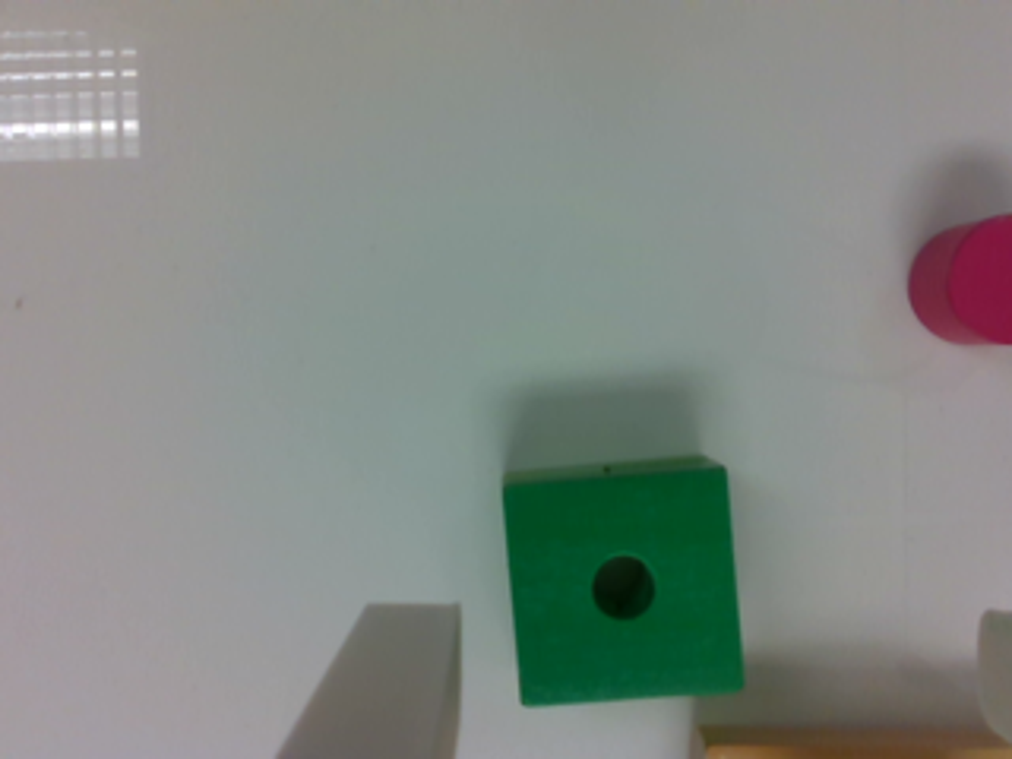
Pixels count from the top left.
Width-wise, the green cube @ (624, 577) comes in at 0.06 meters.
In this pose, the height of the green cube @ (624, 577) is 0.03 meters.
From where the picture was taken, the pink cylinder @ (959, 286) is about 0.26 meters away.
